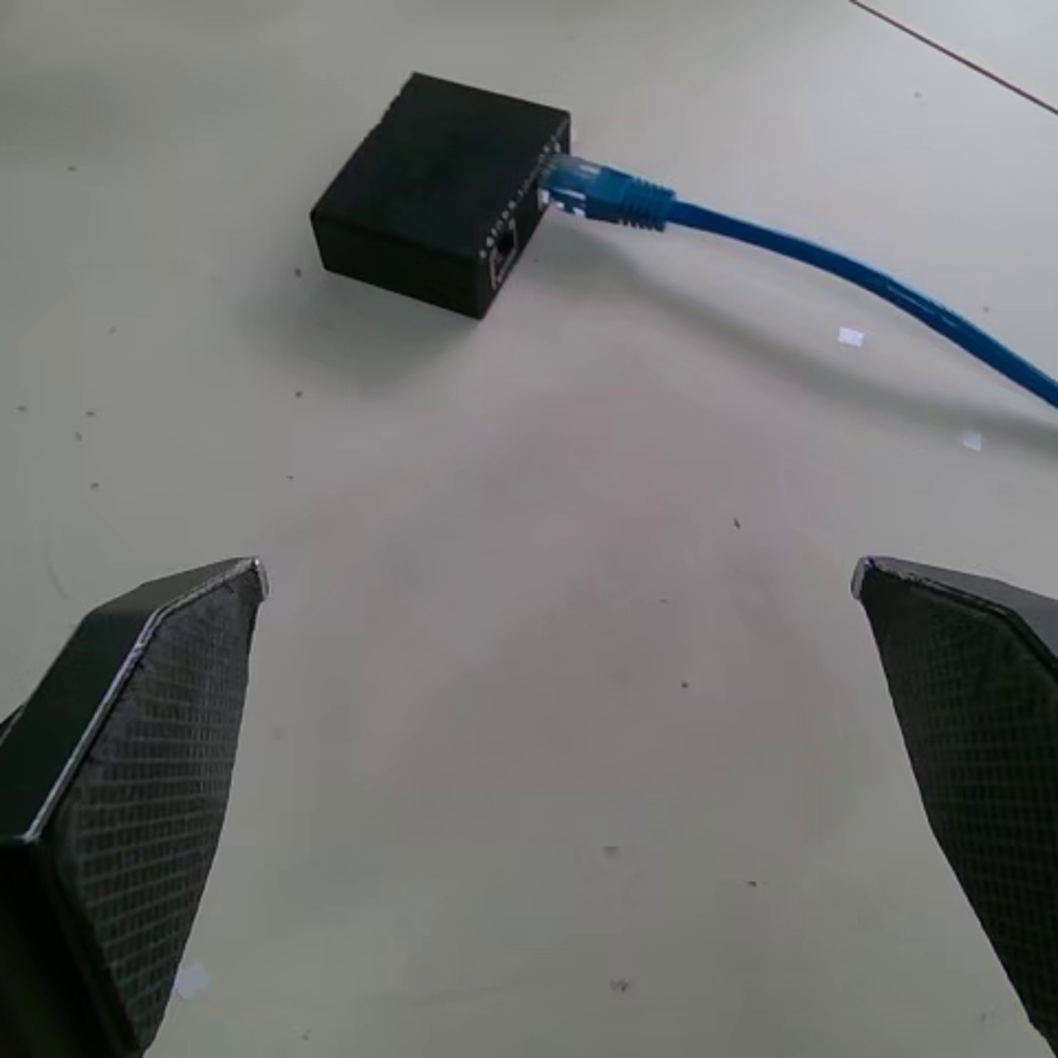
- the small black box at (428, 214) real width: 0.048 metres
